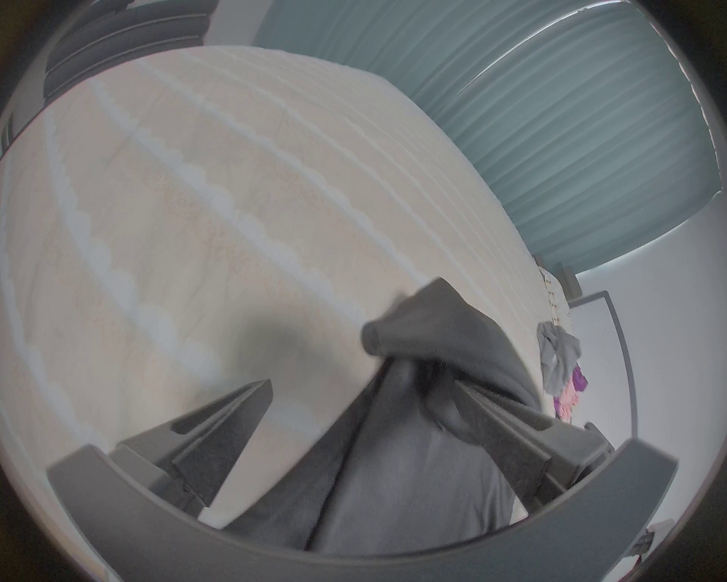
Let me know the depth of the surface at column 418, row 154.
A. 0.337 metres
B. 0.543 metres
Answer:
A
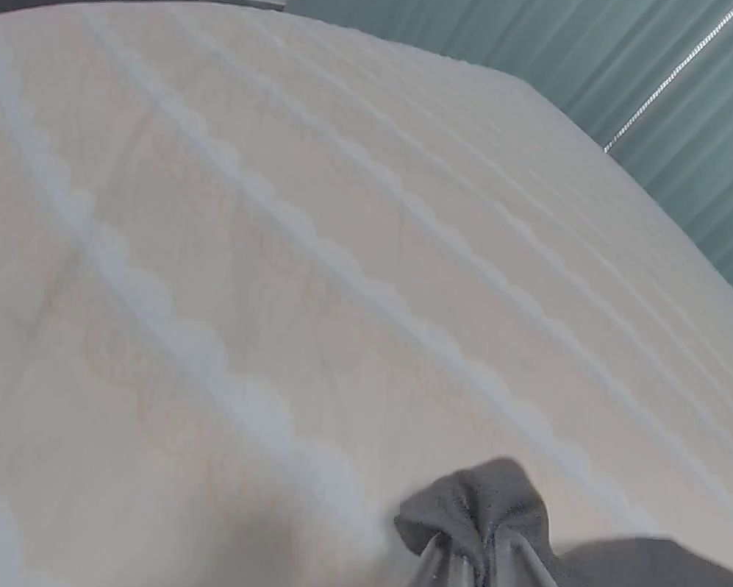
Let me know the depth of the surface at column 187, row 492.
A. 0.034 metres
B. 0.093 metres
C. 0.056 metres
D. 0.020 metres
Answer:
B
